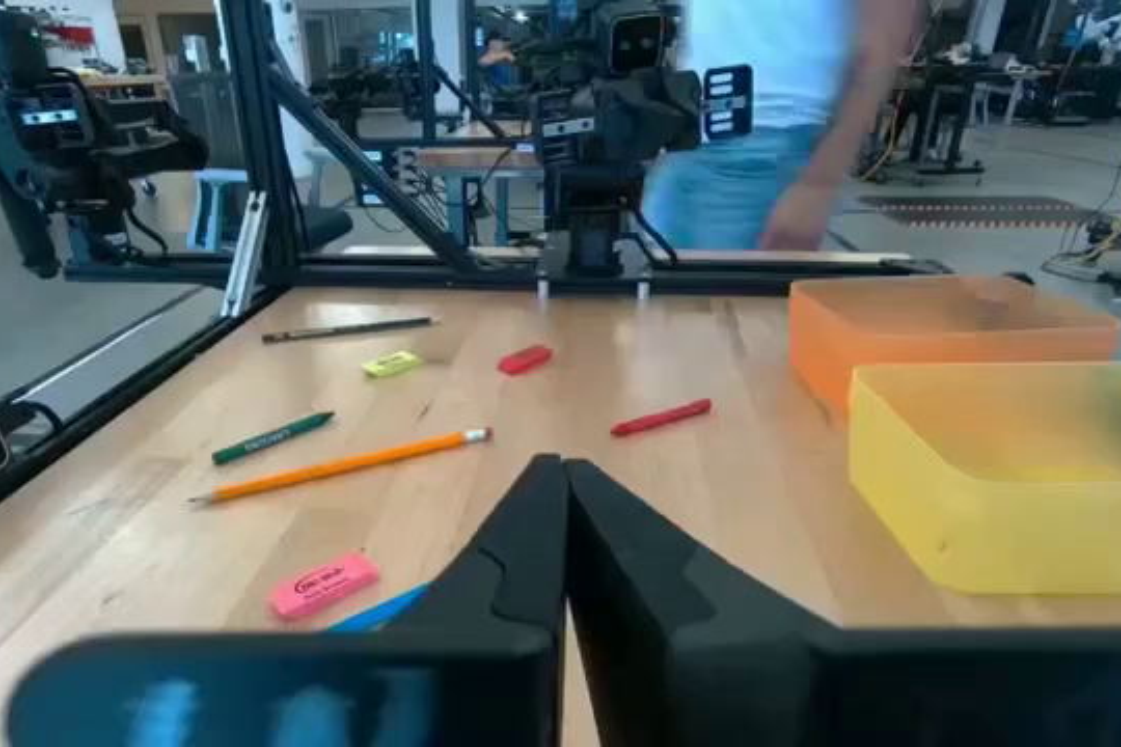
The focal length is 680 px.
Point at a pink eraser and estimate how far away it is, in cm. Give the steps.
Position in the image: (306, 594)
Opposite edges: (274, 609), (370, 561)
Size in the image = √((370 - 274)² + (609 - 561)²) = 107 px
Actual size ≈ 4.9 cm
Distance from the camera = focal length × actual size / size in the image = 680 × 4.9 / 107 = 31.1 cm
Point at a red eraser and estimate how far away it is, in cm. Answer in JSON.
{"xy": [522, 362], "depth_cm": 56.4}
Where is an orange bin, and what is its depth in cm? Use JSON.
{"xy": [868, 339], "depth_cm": 44.7}
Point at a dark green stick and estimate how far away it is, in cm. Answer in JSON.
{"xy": [314, 422], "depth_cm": 47.6}
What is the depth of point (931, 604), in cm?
31.3
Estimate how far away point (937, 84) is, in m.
4.400
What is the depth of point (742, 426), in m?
0.467
